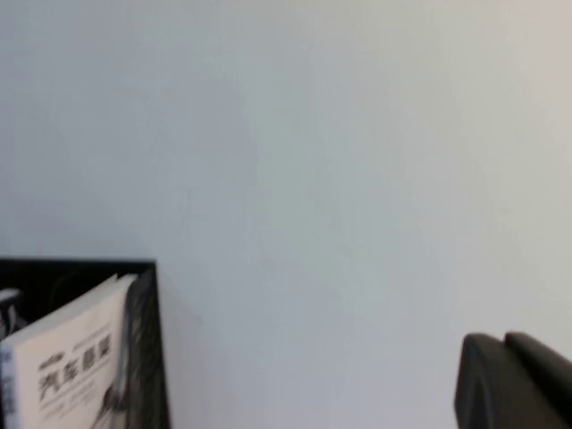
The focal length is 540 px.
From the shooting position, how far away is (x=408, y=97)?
530 millimetres

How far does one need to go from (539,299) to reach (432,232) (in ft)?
0.43

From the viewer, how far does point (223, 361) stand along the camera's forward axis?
2.060 feet

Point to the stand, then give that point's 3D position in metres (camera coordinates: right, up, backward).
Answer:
(147,339), at (-0.149, -0.123, -0.594)

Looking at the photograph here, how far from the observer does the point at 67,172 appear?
1.916ft

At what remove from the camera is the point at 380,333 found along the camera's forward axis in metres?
0.60

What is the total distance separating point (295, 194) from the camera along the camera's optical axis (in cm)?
56.4

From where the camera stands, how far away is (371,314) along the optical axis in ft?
1.94

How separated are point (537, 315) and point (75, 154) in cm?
51.5

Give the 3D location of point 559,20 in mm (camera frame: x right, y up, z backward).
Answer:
(251, 188, -497)

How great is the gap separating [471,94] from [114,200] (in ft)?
1.25

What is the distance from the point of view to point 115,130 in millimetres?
569

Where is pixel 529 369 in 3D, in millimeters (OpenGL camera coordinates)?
(43, -25, -97)

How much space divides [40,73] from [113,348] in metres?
0.29

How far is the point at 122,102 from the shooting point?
22.12 inches
